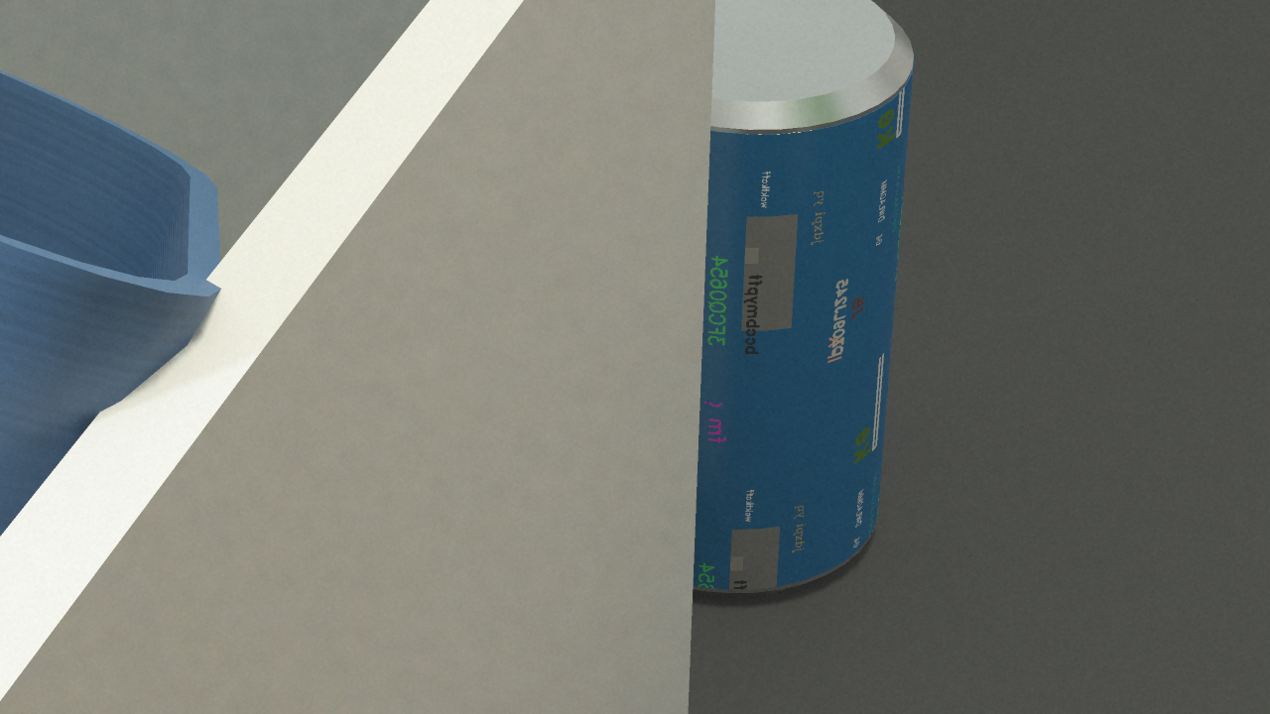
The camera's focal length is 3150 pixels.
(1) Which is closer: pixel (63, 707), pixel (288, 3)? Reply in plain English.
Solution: That would be pixel (63, 707).
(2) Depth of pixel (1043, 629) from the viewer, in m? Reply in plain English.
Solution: 0.673m from the camera.
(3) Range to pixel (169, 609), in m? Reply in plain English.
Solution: About 0.348m.
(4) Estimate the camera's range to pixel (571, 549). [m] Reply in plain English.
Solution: Looks like 0.516m.
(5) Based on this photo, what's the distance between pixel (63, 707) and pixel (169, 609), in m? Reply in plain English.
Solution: Close to 0.026m.
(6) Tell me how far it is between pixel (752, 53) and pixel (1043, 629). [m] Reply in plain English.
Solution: 0.142m
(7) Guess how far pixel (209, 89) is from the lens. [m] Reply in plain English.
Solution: The camera is 0.570m from pixel (209, 89).
